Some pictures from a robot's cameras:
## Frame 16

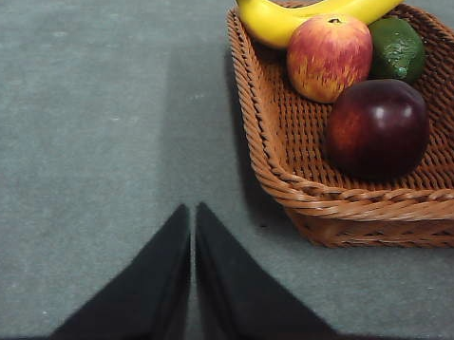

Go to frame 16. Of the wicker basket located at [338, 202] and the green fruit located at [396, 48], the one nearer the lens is the wicker basket.
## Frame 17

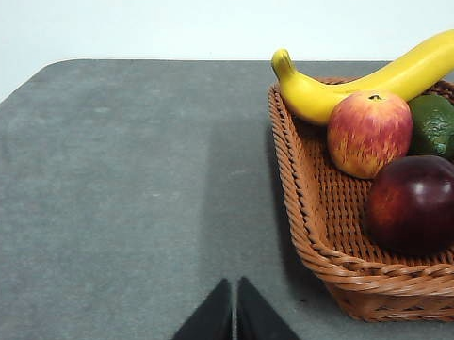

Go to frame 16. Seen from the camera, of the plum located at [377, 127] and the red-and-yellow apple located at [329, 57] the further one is the red-and-yellow apple.
